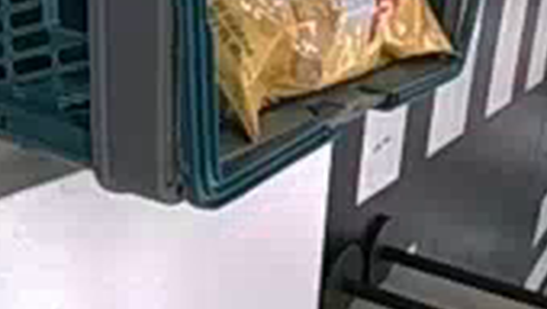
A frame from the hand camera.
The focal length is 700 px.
Going straight from the yellow bag @ [313, 1] to the point at [448, 114] covers 128.1 in.
Going straight from the point at [471, 117] to the point at [78, 281] covers 141.3 in.
Going straight from the point at [497, 265] to the point at [236, 271] covers 210.4 in.
Going straight from the point at [345, 98] to the point at [223, 1] covers 3.9 in.
Measured from the camera, the point at [471, 117] is 149.8 in away.
For the point at [236, 271] versus the yellow bag @ [313, 1], closer to the camera is the yellow bag @ [313, 1].
